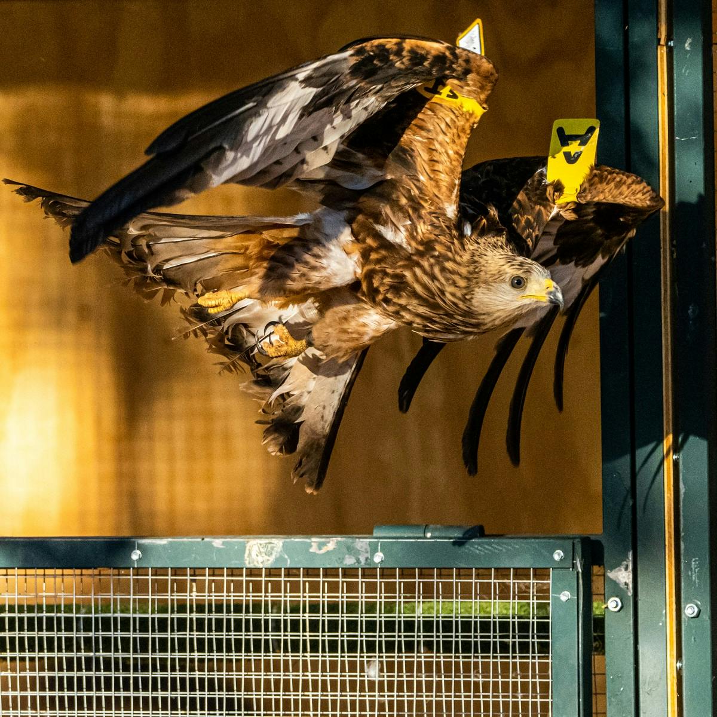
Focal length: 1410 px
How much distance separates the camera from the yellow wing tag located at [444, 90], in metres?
1.467 metres.
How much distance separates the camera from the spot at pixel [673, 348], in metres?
1.419 metres.
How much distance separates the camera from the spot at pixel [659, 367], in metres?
1.412 metres.
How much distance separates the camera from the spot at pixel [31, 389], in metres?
1.984 metres.
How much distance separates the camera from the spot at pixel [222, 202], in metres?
1.966 metres.
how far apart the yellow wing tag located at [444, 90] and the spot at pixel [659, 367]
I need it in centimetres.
36.0 centimetres.
